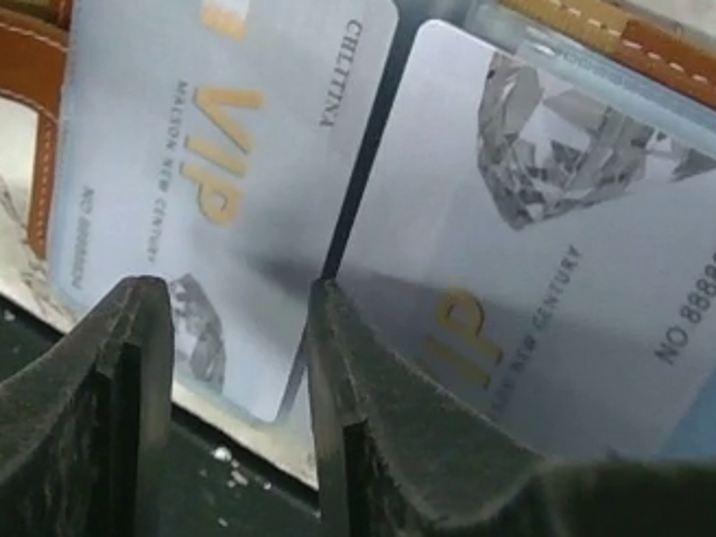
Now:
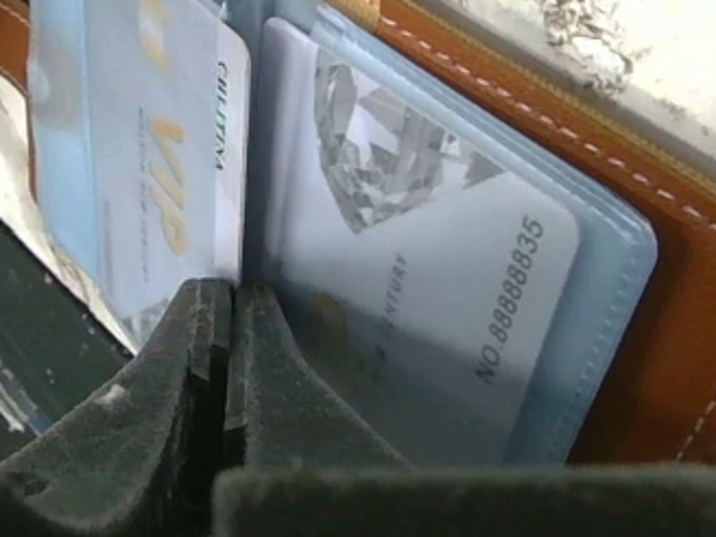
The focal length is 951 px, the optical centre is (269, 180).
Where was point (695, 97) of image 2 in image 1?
out of view
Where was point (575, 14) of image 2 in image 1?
out of view
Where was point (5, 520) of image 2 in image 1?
on the gripper
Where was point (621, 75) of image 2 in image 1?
out of view
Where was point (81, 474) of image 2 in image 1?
on the gripper
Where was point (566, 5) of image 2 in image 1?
out of view
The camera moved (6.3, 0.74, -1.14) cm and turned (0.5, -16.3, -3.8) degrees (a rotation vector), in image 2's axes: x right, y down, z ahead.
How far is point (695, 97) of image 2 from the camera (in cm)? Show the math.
Same point in image 1: out of view, so can't triangulate
Depth ~ 9.4 cm
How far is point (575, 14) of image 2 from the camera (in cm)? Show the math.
Same point in image 1: out of view, so can't triangulate
Depth ~ 10.2 cm
